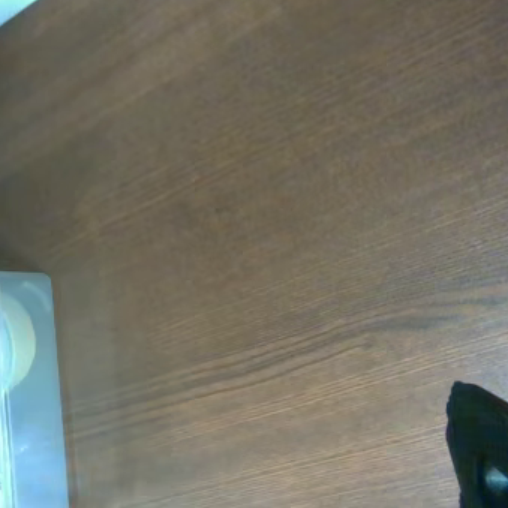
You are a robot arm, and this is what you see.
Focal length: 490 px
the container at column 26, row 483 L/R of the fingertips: left
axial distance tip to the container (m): 0.212
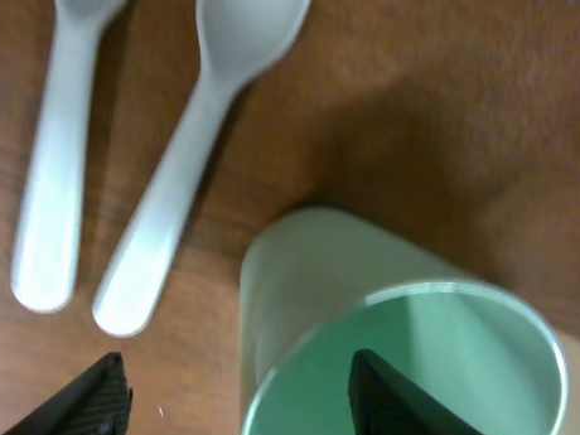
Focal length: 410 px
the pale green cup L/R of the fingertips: right
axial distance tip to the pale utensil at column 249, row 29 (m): 0.078
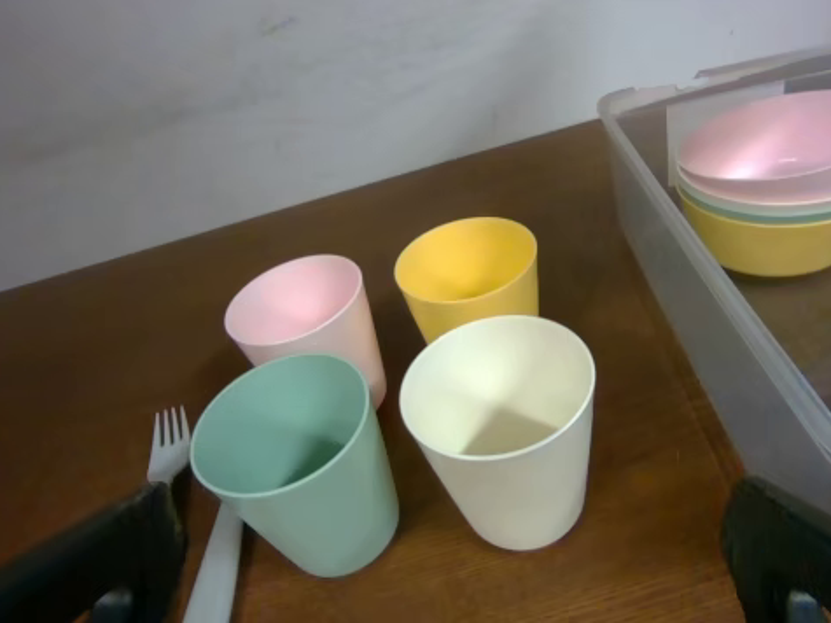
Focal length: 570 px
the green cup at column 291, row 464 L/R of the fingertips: left
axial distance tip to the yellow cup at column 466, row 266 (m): 0.242
